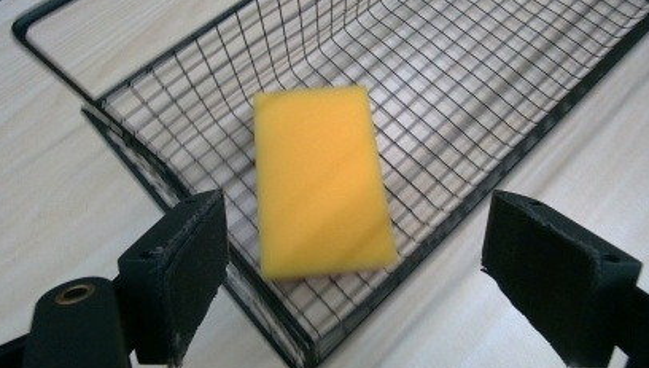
Distance from camera to point (137,263): does it exceed 3 centimeters?
(1) No
(2) Yes
Answer:
2
How far is it from point (613,82) over to point (61,61)?
(1) 72.7 centimeters
(2) 39.8 centimeters
(3) 132.6 centimeters
(4) 21.8 centimeters
Answer:
2
Range to point (613,82)?
(1) 24.4 centimeters
(2) 38.5 centimeters
Answer:
1
Does point (61,61) or point (231,225) sit farther from the camera?
(1) point (61,61)
(2) point (231,225)
Answer:
1
Find the depth of point (473,115).
(1) 8.1 centimeters
(2) 23.5 centimeters
(3) 13.8 centimeters
(4) 40.1 centimeters
Answer:
2
